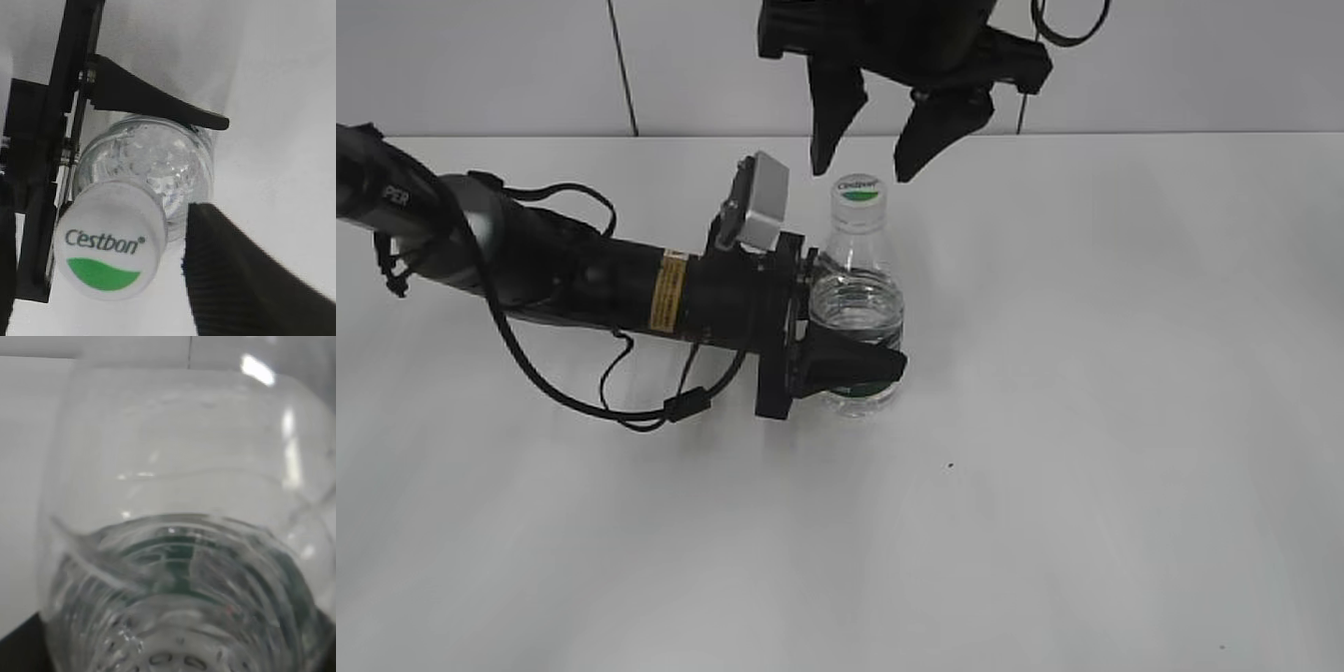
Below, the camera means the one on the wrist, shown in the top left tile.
wrist cam up-down from the gripper's centerline to the cap at (110, 251): 0.8 cm down
forward distance from the gripper tips along the approach axis to the cap at (110, 251): 0.6 cm
